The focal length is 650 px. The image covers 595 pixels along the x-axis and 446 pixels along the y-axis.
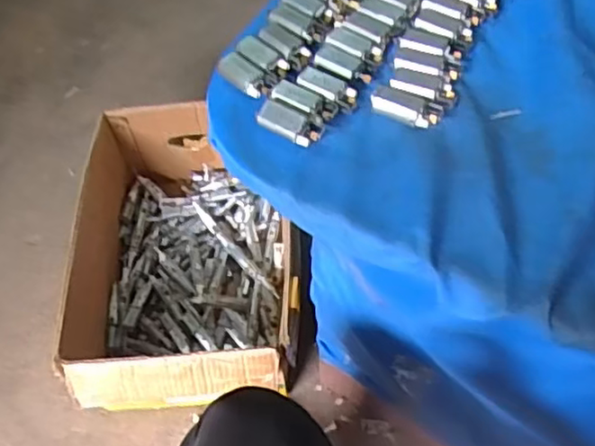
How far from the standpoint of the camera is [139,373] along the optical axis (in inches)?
32.36

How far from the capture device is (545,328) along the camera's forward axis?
14.50 inches

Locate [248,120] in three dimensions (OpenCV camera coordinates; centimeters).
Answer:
(-3.4, -7.1, 44.9)

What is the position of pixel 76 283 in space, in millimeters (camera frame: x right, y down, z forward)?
(-311, 85, 911)

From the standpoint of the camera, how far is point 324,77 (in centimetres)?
45.7

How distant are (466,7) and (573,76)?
98mm

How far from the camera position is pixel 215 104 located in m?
0.459

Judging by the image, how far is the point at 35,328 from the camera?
108.9 cm

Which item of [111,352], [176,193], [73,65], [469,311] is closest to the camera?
[469,311]

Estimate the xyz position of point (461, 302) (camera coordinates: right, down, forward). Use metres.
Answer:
(0.097, 0.047, 0.385)

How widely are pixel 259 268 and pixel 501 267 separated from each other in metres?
0.716

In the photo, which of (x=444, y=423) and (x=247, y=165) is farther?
(x=444, y=423)

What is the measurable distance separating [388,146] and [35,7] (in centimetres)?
129.2

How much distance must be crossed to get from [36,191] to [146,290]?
0.314 metres

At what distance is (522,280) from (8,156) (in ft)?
3.585

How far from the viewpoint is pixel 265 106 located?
440 millimetres

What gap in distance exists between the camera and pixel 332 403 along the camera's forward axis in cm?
97.8

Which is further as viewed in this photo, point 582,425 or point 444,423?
point 444,423

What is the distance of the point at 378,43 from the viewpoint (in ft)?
1.553

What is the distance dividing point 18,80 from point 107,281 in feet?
1.858

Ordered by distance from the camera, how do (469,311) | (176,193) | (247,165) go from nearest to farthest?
(469,311) → (247,165) → (176,193)

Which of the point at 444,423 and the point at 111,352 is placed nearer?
the point at 444,423

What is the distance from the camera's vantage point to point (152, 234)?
43.79 inches
